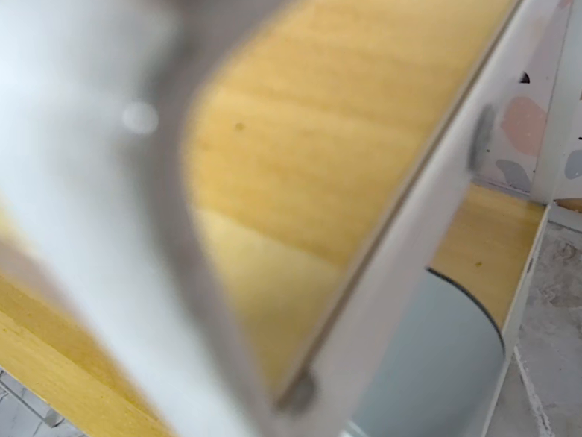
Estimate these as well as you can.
[INFO] nearer of pixel (54, 337) and pixel (304, 64): pixel (304, 64)
[INFO] measured depth of pixel (352, 24): 0.065 m
[INFO] straight-line distance pixel (49, 321) to pixel (56, 369): 0.027 m
